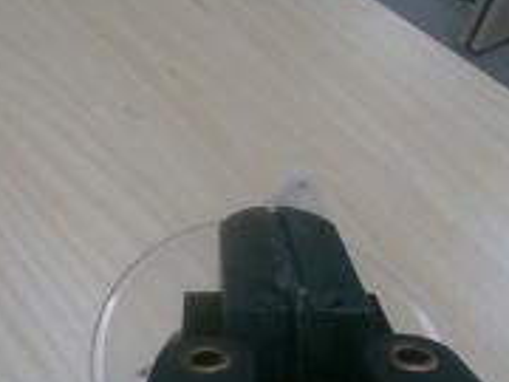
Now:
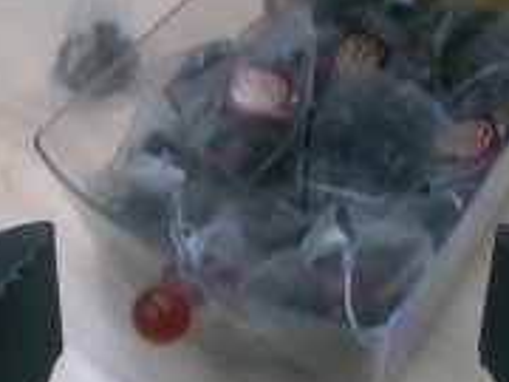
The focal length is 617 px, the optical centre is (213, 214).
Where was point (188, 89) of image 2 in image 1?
out of view
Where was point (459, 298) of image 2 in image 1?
out of view
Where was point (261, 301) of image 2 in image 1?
out of view
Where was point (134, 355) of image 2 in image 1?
out of view
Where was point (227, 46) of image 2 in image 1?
out of view
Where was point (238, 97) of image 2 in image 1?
out of view
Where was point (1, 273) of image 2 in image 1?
on the gripper
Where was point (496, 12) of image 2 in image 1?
out of view
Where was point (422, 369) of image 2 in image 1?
out of view
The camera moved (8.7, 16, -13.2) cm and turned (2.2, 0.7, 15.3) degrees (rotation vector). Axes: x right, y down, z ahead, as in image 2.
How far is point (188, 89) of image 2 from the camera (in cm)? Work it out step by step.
Match in image 1: out of view, so can't triangulate
Depth ≈ 21.6 cm
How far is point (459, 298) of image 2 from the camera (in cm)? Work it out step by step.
Match in image 1: out of view, so can't triangulate
Depth ≈ 21.4 cm
